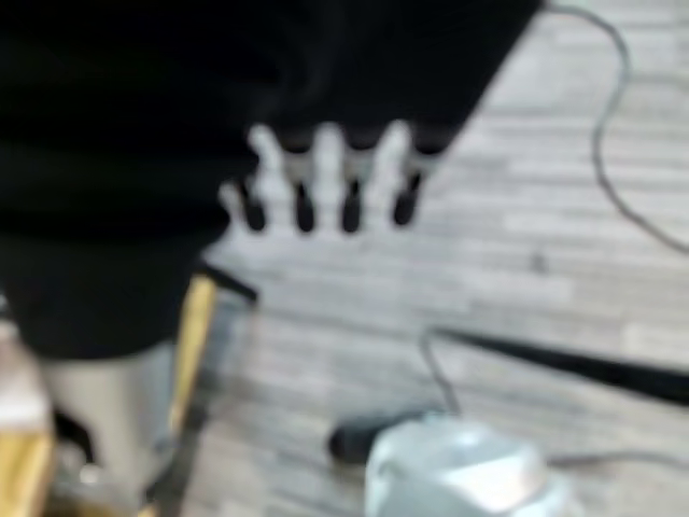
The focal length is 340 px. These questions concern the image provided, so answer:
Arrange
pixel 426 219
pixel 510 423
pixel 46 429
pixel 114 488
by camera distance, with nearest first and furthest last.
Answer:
pixel 114 488
pixel 46 429
pixel 510 423
pixel 426 219

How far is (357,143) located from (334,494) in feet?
1.788

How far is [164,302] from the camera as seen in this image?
91 mm

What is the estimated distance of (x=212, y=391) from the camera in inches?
23.46

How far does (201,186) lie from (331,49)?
0.037m

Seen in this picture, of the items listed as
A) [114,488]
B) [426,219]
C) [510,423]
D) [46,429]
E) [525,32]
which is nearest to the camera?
[525,32]

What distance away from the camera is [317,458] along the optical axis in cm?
52.8

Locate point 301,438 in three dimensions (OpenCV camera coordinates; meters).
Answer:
(-0.042, 0.260, 0.542)

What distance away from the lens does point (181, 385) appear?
513 mm

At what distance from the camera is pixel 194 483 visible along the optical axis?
0.555 meters

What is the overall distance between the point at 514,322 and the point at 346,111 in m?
0.541

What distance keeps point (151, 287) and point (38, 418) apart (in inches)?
17.67

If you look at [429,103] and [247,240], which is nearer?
[429,103]

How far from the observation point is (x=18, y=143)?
0.061 metres

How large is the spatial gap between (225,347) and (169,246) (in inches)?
22.73

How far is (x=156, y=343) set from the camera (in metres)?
0.102

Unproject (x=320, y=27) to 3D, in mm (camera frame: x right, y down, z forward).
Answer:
(-1, -42, 58)

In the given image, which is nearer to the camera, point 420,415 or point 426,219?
point 420,415

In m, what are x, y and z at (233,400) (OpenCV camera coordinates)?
(-0.163, 0.214, 0.584)

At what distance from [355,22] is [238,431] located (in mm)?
609

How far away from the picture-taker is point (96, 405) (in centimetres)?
10.8

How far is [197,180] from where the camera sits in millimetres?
69
